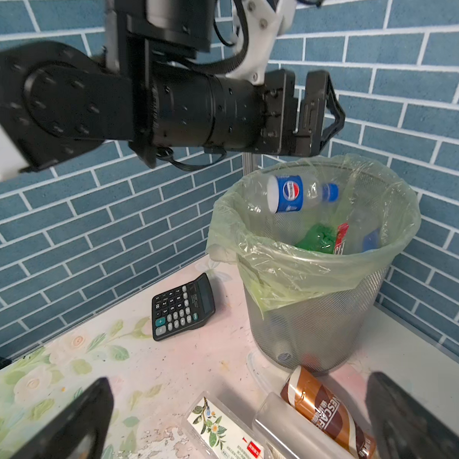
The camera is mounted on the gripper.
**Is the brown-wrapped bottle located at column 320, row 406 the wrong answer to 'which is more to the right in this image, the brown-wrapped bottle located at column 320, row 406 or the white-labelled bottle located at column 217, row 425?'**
No.

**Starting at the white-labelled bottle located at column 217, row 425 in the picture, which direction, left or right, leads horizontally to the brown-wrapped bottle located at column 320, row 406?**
Right.

